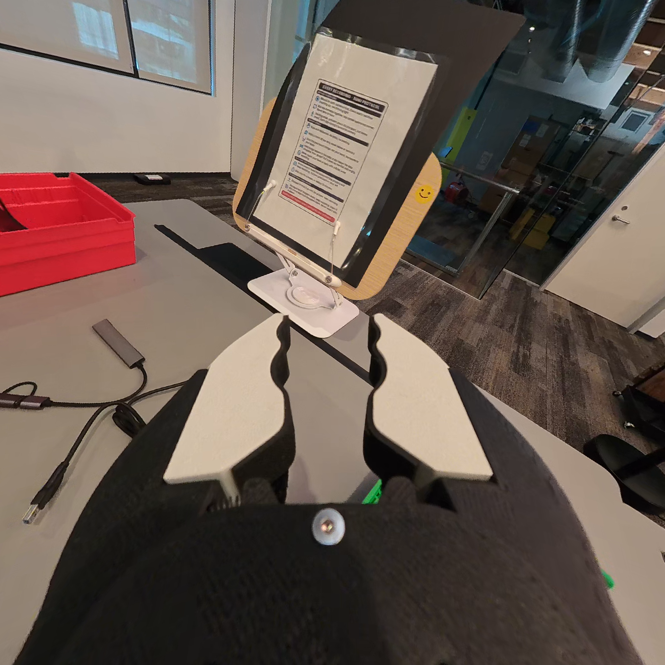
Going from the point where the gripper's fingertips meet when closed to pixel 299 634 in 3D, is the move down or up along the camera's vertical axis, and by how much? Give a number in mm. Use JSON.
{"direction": "down", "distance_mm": 49}

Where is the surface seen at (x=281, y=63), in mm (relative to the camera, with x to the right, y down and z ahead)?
(-523, -2733, 2835)

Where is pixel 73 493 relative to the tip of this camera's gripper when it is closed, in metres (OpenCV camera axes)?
(-0.259, 0.169, 0.136)

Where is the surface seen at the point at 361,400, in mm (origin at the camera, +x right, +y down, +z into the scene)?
(48, 113, 465)

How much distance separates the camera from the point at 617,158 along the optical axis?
8.572ft

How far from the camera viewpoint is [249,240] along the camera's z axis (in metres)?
0.77

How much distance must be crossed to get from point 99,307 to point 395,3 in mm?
668

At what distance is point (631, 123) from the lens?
247.9cm

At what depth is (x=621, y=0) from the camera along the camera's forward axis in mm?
3373

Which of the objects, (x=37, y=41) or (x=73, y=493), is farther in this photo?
(x=37, y=41)

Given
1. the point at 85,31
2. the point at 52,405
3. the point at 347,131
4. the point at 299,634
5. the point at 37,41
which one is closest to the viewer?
the point at 299,634

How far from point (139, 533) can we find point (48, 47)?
129.06 inches

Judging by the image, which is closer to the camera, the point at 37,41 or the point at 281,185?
the point at 281,185

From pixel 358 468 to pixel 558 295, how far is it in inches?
157.39

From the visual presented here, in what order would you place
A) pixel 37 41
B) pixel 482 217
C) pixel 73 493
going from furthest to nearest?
pixel 482 217 > pixel 37 41 > pixel 73 493

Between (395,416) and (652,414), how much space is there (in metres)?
2.70

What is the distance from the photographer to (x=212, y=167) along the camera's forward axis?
10.497 ft

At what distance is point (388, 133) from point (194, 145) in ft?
11.10

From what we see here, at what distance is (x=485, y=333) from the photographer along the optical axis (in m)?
2.20

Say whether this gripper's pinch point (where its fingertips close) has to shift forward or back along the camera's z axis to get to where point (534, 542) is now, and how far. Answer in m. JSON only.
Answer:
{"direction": "back", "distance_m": 0.094}

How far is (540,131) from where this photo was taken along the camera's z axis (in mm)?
4193

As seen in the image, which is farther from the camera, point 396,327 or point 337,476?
point 337,476

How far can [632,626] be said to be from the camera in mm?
329

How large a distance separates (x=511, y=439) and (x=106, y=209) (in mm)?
733

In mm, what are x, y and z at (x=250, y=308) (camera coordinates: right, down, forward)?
(-165, -49, 563)

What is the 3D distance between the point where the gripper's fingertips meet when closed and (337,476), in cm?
29.2

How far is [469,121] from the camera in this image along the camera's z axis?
15.177ft
